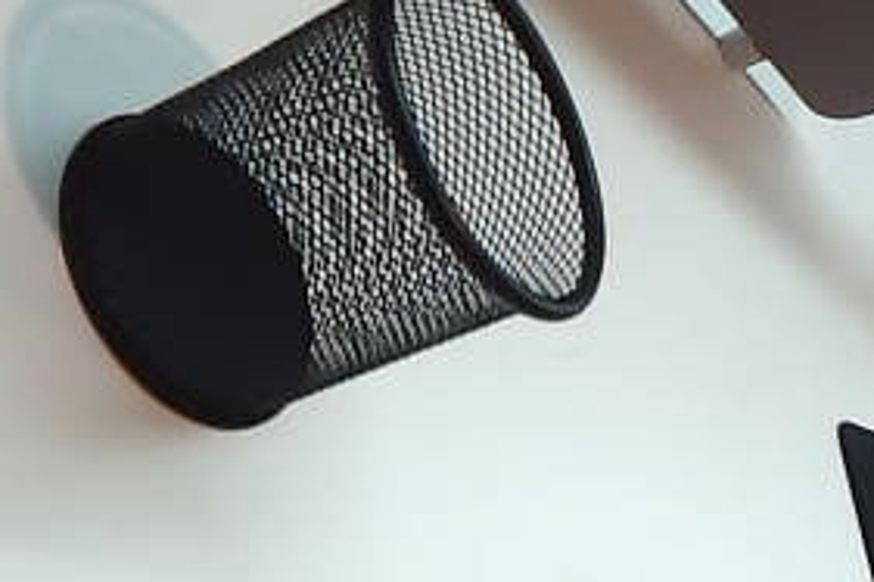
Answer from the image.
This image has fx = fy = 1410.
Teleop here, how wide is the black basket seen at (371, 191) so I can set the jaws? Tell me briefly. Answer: Side to side, the width of the black basket seen at (371, 191) is about 2.9 inches.
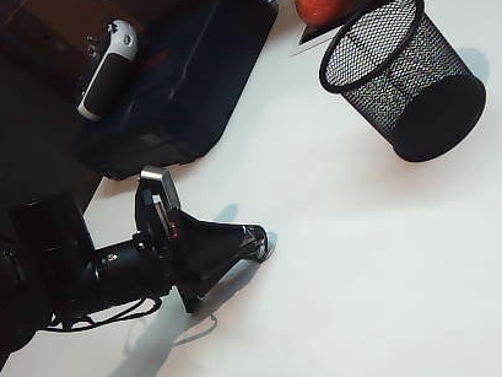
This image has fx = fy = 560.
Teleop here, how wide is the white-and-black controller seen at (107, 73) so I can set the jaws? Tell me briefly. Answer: Side to side, the width of the white-and-black controller seen at (107, 73) is about 2.3 inches.
